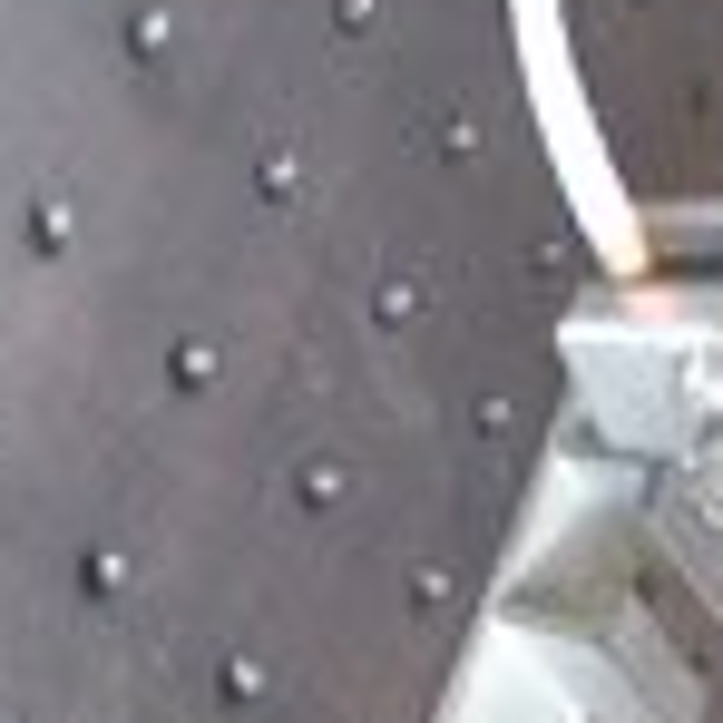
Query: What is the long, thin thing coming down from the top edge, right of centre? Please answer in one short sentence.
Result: It looks like a white cable or tube with an orange-red tip.
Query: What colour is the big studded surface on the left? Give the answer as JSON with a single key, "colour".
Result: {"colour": "dark grey"}
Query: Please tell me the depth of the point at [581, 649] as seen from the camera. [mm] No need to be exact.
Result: Around 163 millimetres
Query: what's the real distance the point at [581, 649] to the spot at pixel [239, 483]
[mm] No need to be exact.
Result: Around 59 millimetres
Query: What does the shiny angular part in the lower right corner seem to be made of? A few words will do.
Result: Silvery metal, by the look of it.
